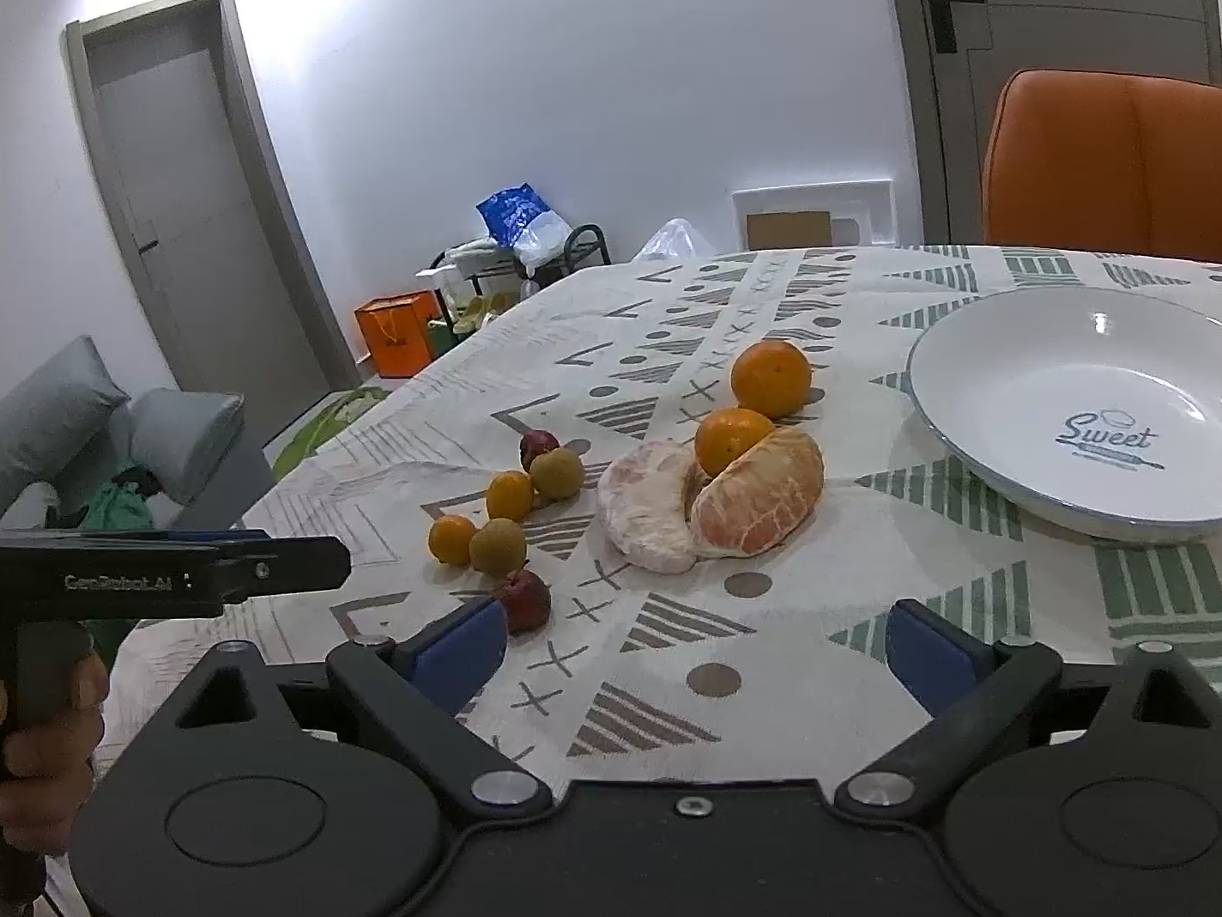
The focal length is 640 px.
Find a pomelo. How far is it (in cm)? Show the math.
Location: (759, 498)
Edge pixels: (731, 463), (786, 537)
Apparent size = √((786 − 731)² + (537 − 463)²) = 92 px
True size ≈ 3.8 cm
Distance from the camera = focal length × true size / apparent size = 640 × 3.8 / 92 = 26.4 cm
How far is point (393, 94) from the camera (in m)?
1.902
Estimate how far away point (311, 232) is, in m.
2.301
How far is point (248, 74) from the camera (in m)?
1.801
